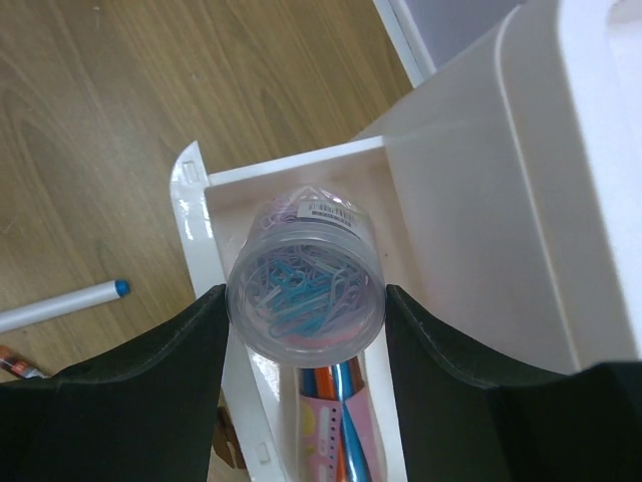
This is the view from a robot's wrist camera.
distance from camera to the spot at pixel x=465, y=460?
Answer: Around 2.7 inches.
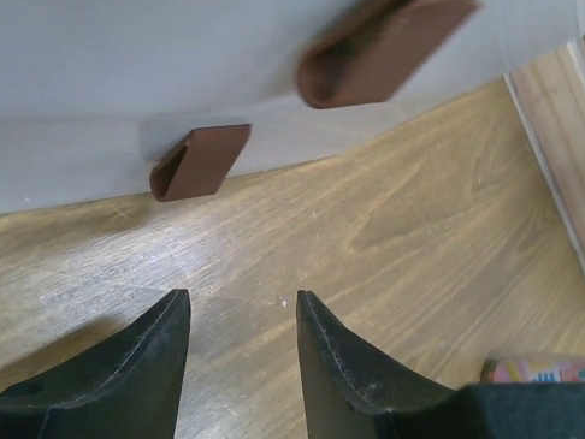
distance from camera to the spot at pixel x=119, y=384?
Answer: Around 2.9 inches.
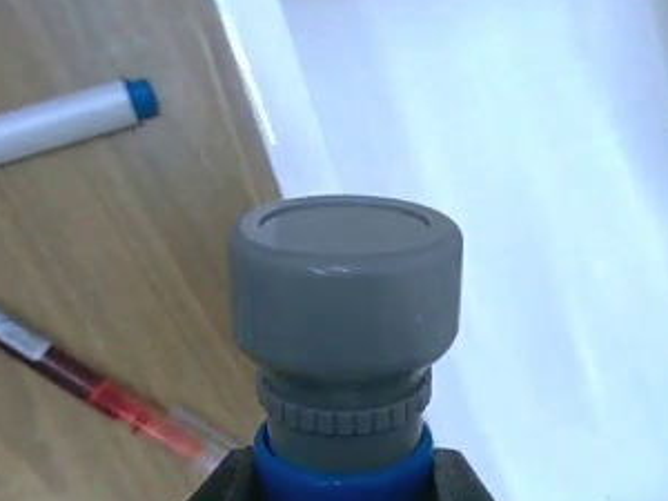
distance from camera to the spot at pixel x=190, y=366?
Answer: Around 10.6 inches.
